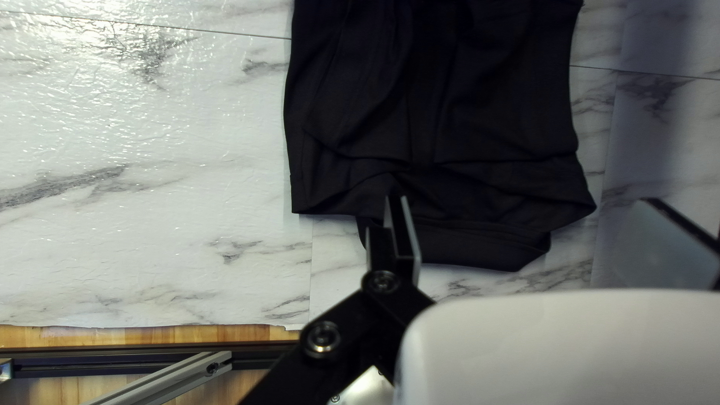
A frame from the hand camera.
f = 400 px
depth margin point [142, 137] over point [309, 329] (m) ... 0.255
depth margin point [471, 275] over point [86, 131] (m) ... 0.071
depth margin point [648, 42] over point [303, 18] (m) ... 0.064
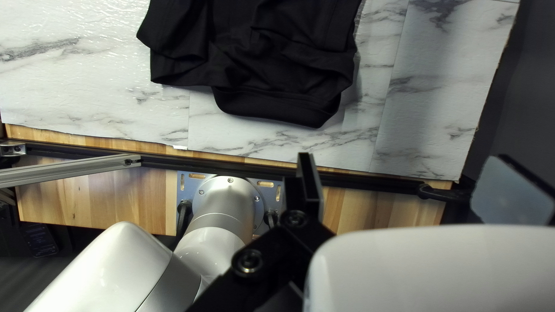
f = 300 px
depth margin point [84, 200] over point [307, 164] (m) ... 0.418
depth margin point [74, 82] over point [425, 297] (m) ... 0.415
